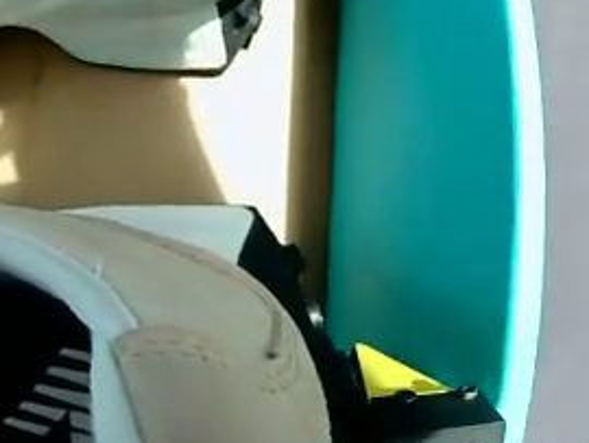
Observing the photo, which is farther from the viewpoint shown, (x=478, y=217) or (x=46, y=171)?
(x=46, y=171)

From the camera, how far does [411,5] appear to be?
133 millimetres

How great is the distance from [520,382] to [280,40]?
0.182 metres

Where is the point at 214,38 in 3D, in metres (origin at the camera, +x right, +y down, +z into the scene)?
(-0.035, -0.078, 0.185)

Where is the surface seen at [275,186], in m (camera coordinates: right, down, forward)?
(-0.008, -0.016, 0.210)

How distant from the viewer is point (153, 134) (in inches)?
7.81

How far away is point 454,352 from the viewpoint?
10.6 centimetres

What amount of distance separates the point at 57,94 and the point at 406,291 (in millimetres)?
172

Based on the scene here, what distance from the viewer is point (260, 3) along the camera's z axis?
0.646 feet

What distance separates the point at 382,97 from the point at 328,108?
0.061m

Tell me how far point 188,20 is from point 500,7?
123 millimetres

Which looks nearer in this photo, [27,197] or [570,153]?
[27,197]

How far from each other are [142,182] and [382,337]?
0.399 ft

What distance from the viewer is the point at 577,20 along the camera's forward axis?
0.256m

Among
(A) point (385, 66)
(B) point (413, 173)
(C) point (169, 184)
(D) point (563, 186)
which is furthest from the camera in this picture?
(D) point (563, 186)

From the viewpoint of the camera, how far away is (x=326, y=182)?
0.216 meters

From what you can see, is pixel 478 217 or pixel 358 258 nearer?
pixel 478 217

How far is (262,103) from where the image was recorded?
0.208 m

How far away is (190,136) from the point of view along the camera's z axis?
20.2 centimetres

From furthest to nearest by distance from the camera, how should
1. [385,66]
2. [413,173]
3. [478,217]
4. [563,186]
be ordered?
[563,186] → [385,66] → [413,173] → [478,217]

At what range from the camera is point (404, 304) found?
0.137m

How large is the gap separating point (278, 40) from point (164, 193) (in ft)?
0.295

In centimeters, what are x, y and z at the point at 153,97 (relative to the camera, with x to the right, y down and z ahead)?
(-6.5, -5.5, 19.8)
